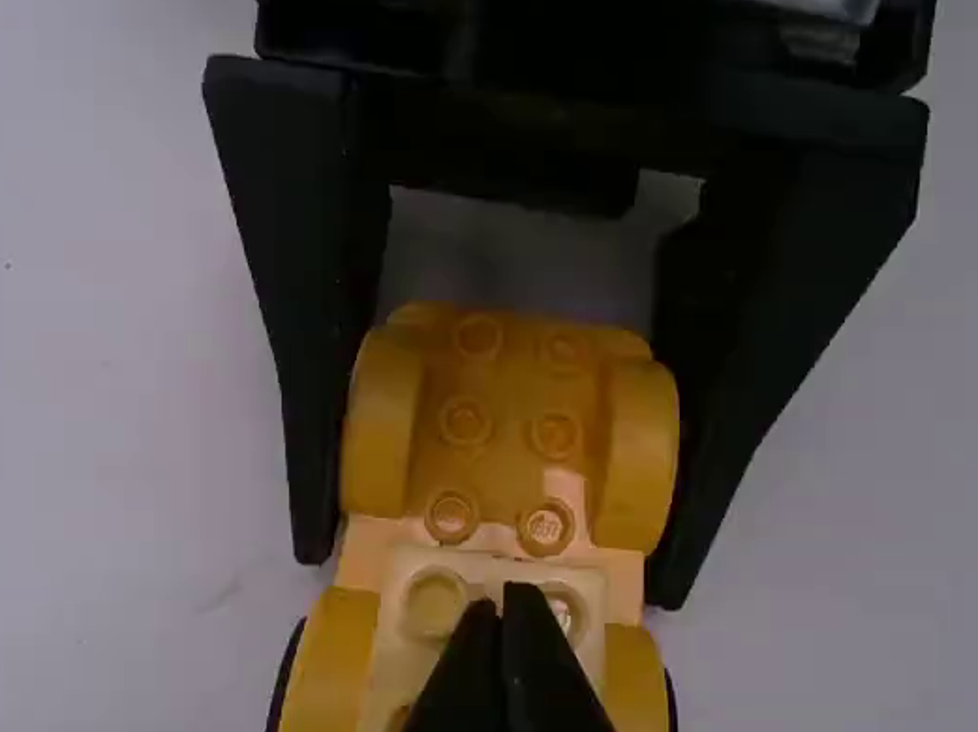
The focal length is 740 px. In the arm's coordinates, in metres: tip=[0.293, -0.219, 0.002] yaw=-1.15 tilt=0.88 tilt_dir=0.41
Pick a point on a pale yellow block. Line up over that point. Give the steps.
Pale yellow block: at (436, 605)
Where the gripper would land: (500, 651)
Offset right in the picture ~ -0.010 m
Offset up in the picture ~ 0.005 m
Picture right, in the arm's axes = (cos(yaw), sin(yaw)) = (cos(-1.15), sin(-1.15)) = (0.408, -0.913)
Picture up, in the arm's axes = (-sin(yaw), cos(yaw)) = (0.913, 0.408)
Move = offset right * picture right + offset up * picture up = -0.010 * (0.408, -0.913) + 0.005 * (0.913, 0.408) = (0.000, 0.011) m
Target = tip + move = (0.293, -0.219) + (0.000, 0.011) = (0.293, -0.208) m
Distance to move = sqrt(0.000**2 + 0.011**2) = 0.011 m
Lined up before moving (within 0.02 m)? 0.011 < 0.02, so yes
